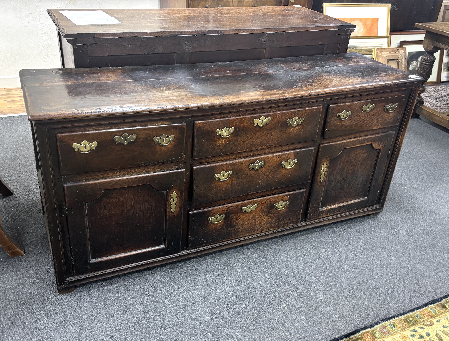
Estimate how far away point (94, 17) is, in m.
2.020
